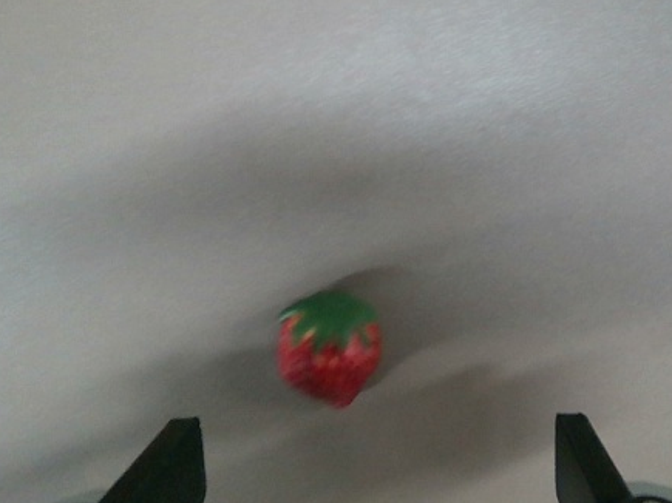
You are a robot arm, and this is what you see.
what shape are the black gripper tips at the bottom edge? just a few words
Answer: pointed, roughly triangular
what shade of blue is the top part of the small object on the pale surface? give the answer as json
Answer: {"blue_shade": null, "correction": "the top part is green, not blue"}
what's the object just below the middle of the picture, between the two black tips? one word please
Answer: strawberry
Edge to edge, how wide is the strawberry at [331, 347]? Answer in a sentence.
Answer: That'd be about 3.3 centimetres.
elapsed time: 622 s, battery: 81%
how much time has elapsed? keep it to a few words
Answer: 622 seconds
